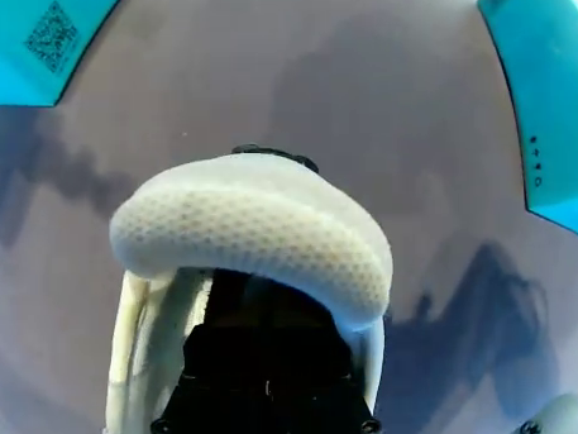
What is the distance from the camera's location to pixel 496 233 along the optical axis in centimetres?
16.7

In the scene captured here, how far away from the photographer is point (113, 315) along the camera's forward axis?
0.420 ft

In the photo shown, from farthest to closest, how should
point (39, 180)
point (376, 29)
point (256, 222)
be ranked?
1. point (376, 29)
2. point (39, 180)
3. point (256, 222)

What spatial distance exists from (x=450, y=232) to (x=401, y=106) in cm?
9.3

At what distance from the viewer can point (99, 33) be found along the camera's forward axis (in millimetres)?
140

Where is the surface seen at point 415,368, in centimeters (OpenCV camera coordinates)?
(9.0, 10.6, 14.9)

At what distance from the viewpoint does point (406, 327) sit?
0.150m

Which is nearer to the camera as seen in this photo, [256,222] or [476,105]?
[256,222]

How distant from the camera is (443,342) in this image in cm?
15.3

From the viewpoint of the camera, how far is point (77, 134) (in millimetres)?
133

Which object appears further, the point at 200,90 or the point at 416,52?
the point at 416,52

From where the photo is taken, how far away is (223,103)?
148 mm

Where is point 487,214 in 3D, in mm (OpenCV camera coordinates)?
(157, 1, 167)

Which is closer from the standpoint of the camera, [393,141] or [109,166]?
[109,166]

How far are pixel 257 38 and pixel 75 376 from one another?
0.909 feet

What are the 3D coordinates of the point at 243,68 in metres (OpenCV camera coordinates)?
(-0.028, -0.096, 0.152)

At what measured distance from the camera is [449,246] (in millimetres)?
159

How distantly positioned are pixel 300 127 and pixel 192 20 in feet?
0.398

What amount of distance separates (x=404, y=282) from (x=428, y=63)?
0.174 meters

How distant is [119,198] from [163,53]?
105 mm

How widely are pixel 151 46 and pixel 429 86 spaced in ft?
0.703

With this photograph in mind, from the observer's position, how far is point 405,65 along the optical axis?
6.66 inches

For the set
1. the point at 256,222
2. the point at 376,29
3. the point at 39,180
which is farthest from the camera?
the point at 376,29
